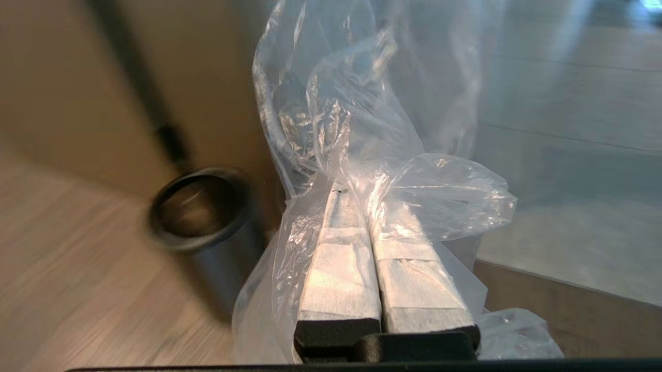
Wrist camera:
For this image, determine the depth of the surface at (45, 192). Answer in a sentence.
The surface at (45, 192) sits 43.6 in from the camera.
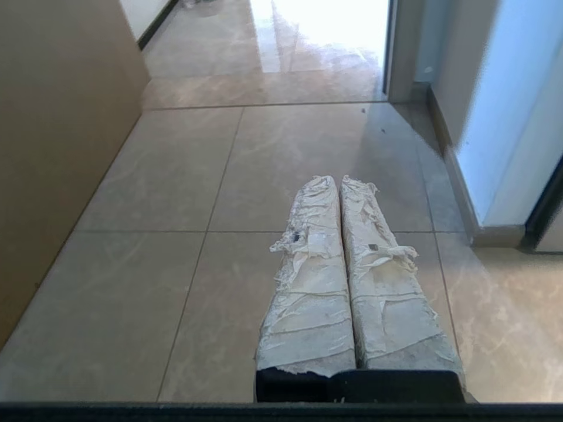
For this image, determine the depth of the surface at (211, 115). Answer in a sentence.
The surface at (211, 115) sits 56.1 in from the camera.
